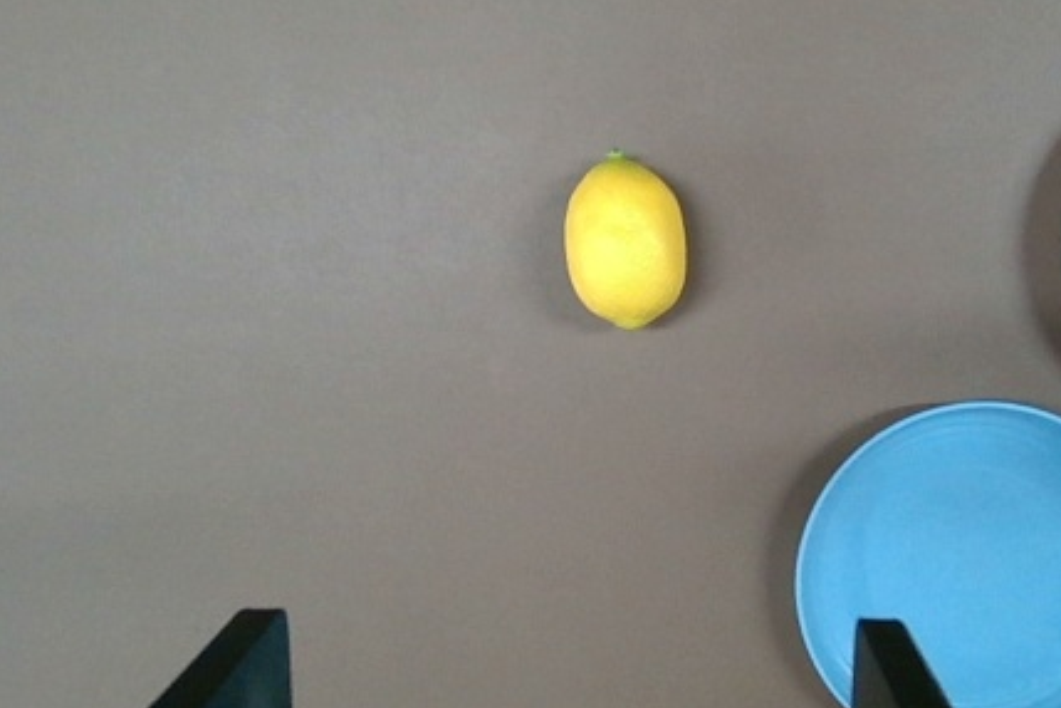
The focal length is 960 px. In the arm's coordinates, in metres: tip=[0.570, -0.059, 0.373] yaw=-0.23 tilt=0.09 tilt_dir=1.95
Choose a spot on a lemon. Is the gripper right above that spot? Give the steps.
Lemon: at (626, 238)
Going straight down, the gripper lands at: (651, 403)
Error right in the image ≈ -0.008 m
Error up in the image ≈ 0.090 m
Image right, in the arm's axes = (cos(yaw), sin(yaw)) = (cos(-0.23), sin(-0.23)) = (0.974, -0.228)
Image up, in the arm's axes = (-sin(yaw), cos(yaw)) = (0.228, 0.974)
Move = error right × image right + error up × image up = -0.008 × (0.974, -0.228) + 0.090 × (0.228, 0.974) = (0.013, 0.089) m
Target = tip + move = (0.570, -0.059) + (0.013, 0.089) = (0.583, 0.030) m
Length of the move = √(0.013² + 0.089²) = 0.090 m
Lined up (within 0.02 m)? 0.090 ≥ 0.02, so no
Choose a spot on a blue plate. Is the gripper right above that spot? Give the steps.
Blue plate: at (980, 565)
Going straight down, the gripper lands at: (651, 403)
Error right in the image ≈ 0.180 m
Error up in the image ≈ -0.091 m
Image right, in the arm's axes = (cos(yaw), sin(yaw)) = (cos(-0.23), sin(-0.23)) = (0.974, -0.228)
Image up, in the arm's axes = (-sin(yaw), cos(yaw)) = (0.228, 0.974)
Move = error right × image right + error up × image up = 0.180 × (0.974, -0.228) + (-0.091) × (0.228, 0.974) = (0.155, -0.130) m
Target = tip + move = (0.570, -0.059) + (0.155, -0.130) = (0.725, -0.189) m
Length of the move = √(0.155² + (-0.130)²) = 0.202 m
Lined up (within 0.02 m)? 0.202 ≥ 0.02, so no
